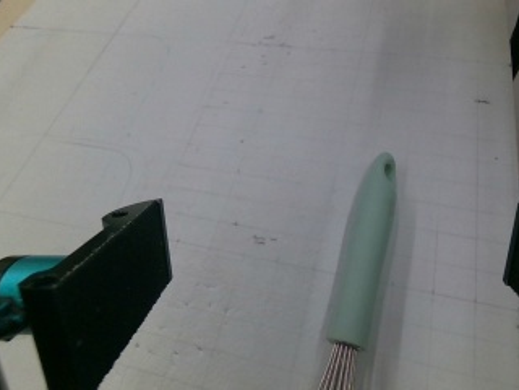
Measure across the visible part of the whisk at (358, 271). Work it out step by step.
True span ≈ 2.2 cm
Endpoints: (342, 269), (380, 276)
Span in pixels = √((380 - 342)² + (276 - 269)²) = 39 px
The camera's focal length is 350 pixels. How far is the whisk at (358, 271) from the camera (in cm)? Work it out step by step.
Depth = focal length · true span / span in pixels = 350 · 2.2 / 39 = 19.7 cm
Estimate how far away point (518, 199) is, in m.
0.23
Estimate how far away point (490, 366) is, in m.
0.19
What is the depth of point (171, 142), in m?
0.28
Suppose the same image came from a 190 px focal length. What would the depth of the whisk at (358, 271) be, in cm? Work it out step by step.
Depth = focal length · true span / span in pixels = 190 · 2.2 / 39 = 10.7 cm
